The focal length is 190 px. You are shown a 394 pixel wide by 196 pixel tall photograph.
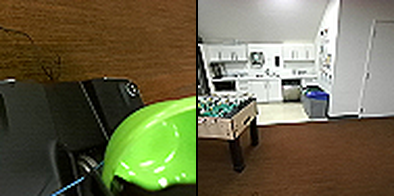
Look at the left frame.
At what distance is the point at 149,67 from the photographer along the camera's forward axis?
1.33 m

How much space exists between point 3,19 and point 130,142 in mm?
908

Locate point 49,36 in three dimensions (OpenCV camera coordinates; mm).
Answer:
(-245, -309, 922)

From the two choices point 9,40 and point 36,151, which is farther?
point 9,40

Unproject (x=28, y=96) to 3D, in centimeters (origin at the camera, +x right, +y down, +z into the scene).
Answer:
(-19.5, -0.3, 50.6)

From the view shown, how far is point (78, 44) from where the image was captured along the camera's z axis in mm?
1038

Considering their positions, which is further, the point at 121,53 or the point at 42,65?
the point at 121,53

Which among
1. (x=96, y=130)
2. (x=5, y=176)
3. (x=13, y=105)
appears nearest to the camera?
(x=5, y=176)

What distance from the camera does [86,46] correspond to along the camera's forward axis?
1.07 m

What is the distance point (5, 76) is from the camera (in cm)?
79.4

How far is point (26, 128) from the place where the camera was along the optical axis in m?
0.47

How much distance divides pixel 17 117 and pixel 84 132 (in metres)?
0.22

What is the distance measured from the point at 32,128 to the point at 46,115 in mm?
57

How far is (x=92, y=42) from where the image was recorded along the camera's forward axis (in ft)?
3.61

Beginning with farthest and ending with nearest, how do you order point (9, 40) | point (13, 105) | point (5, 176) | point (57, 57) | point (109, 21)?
point (109, 21) → point (57, 57) → point (9, 40) → point (13, 105) → point (5, 176)

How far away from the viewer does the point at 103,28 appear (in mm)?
1173

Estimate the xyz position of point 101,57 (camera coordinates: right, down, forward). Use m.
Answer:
(0.015, -0.236, 1.114)

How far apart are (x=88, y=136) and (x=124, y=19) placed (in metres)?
0.97

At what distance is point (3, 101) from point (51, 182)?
23.8 centimetres

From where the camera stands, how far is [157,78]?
1363mm

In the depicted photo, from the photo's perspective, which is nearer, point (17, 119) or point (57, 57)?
point (17, 119)

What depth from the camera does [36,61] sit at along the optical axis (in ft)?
2.91

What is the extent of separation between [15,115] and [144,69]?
101.2 centimetres
